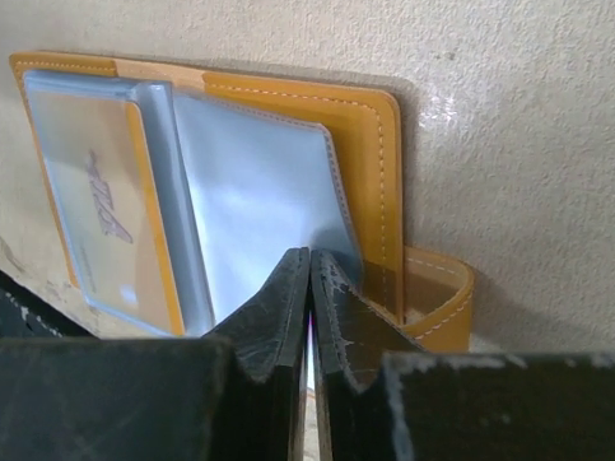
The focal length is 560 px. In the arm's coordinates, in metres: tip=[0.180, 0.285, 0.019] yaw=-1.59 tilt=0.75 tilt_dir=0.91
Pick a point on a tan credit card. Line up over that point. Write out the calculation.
Tan credit card: at (105, 206)
Spot straight below the gripper: (332, 251)
Offset right in the picture ≈ -0.084 m
Offset up in the picture ≈ -0.004 m
Picture right, in the arm's axes = (cos(yaw), sin(yaw)) = (cos(-1.59), sin(-1.59)) = (-0.019, -1.000)
Picture up, in the arm's axes = (-sin(yaw), cos(yaw)) = (1.000, -0.019)
Move = offset right × picture right + offset up × picture up = -0.084 × (-0.019, -1.000) + (-0.004) × (1.000, -0.019) = (-0.002, 0.084) m
New position = tip + move = (0.180, 0.285) + (-0.002, 0.084) = (0.178, 0.369) m
Length of the move = √((-0.002)² + 0.084²) = 0.084 m
Already lined up (within 0.02 m)? 0.084 ≥ 0.02, so no
